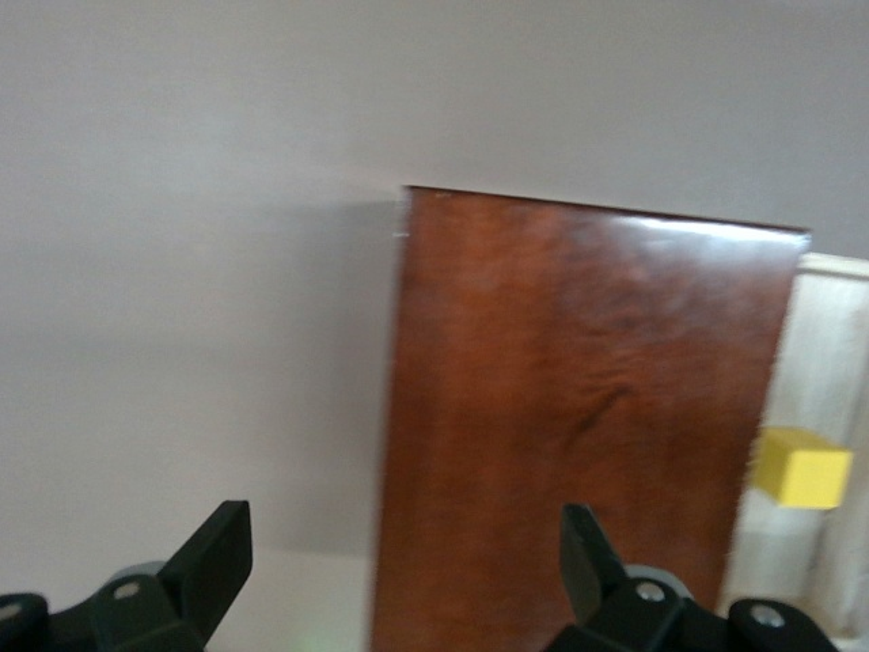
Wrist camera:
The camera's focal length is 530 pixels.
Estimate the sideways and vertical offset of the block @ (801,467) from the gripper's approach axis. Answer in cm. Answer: 29.1 cm right, 6.4 cm down
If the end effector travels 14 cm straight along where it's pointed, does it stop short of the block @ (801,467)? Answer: yes
